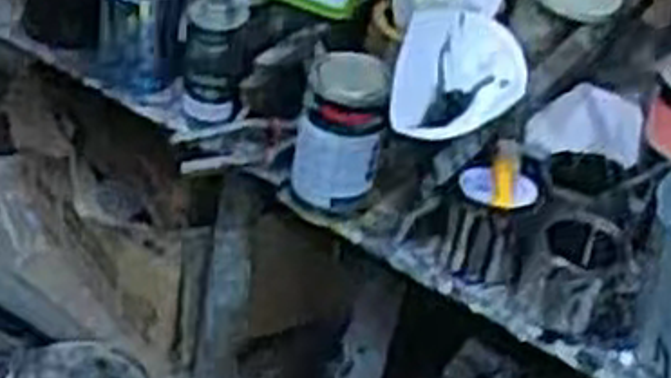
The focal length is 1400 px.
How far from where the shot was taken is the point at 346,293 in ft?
4.802

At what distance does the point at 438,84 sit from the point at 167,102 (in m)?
0.250

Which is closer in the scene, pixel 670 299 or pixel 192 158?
pixel 670 299

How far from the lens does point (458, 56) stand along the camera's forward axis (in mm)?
1199

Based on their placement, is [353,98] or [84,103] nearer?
[353,98]

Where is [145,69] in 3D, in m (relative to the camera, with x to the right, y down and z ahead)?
(-0.174, -0.109, 1.272)

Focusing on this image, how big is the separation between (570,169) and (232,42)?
0.314 m

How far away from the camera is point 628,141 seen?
1.270 meters

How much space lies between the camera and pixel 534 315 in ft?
3.738

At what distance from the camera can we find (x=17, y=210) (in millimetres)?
1735

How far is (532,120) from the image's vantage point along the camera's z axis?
1.350m

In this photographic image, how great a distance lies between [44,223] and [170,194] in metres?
0.344

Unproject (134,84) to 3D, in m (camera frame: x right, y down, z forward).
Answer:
(-0.184, -0.096, 1.274)

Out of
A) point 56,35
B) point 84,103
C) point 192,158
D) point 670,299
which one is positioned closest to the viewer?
point 670,299

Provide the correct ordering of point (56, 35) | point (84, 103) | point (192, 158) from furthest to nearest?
point (84, 103) > point (56, 35) > point (192, 158)

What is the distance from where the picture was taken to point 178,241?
4.768 feet

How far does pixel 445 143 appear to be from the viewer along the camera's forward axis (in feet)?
3.780

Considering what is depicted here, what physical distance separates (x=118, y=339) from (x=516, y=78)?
1.950ft

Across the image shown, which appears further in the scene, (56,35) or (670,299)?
(56,35)

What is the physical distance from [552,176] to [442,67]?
13.3cm

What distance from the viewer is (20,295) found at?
1.639m

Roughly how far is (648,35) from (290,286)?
450mm

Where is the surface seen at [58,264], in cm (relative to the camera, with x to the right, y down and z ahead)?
(-32.6, 9.0, 163.2)
